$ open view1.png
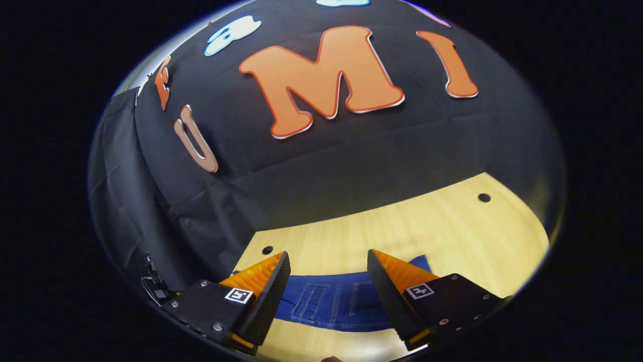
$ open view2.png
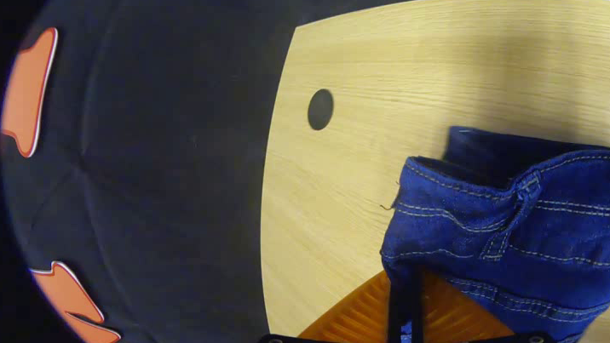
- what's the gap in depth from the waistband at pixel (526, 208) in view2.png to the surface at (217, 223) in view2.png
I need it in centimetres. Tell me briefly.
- It's 35.3 centimeters farther away.
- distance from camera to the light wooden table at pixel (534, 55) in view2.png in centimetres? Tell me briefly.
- The camera is 13.1 centimeters from the light wooden table at pixel (534, 55) in view2.png.
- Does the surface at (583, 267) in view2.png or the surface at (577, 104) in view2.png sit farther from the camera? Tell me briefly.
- My answer is the surface at (577, 104) in view2.png.
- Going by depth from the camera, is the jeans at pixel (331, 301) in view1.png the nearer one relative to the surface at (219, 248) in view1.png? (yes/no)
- Yes
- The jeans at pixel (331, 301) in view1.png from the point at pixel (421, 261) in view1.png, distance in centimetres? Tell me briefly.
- Close to 24.1 centimeters.
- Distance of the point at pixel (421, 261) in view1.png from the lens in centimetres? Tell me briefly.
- It's about 29.8 centimeters away.
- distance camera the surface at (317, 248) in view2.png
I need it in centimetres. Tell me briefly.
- The camera is 36.7 centimeters from the surface at (317, 248) in view2.png.
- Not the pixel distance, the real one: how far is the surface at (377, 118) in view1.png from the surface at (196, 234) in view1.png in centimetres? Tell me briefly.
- 93.6 centimeters
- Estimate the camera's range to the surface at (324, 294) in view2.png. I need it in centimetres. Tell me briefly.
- The depth is 36.1 centimeters.
